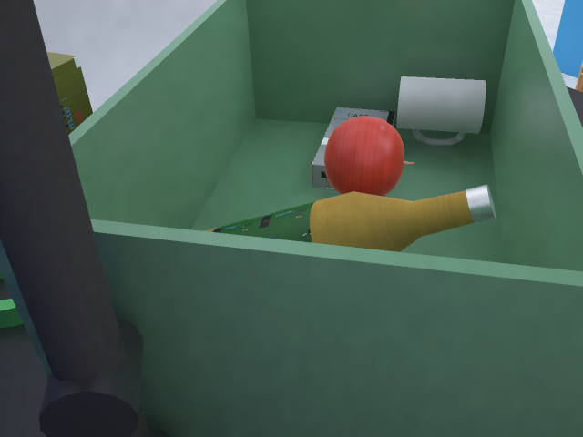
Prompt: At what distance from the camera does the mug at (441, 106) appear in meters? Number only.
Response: 0.778

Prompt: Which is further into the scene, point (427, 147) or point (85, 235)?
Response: point (427, 147)

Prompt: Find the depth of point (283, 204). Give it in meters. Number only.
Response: 0.754

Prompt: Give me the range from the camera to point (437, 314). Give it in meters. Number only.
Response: 0.336

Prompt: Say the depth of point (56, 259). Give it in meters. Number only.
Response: 0.284

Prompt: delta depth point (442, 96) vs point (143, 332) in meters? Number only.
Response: 0.370

